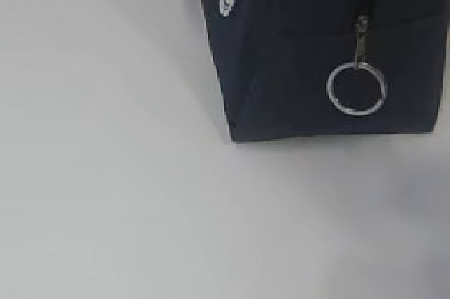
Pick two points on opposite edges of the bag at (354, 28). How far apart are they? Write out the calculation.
Actual span ~ 12.8 cm
Endpoints: (207, 28), (446, 28)
Span in the image = 446 - 207 = 239 px
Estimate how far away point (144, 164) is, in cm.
39.8
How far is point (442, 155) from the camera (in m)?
0.40
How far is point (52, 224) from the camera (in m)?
0.37
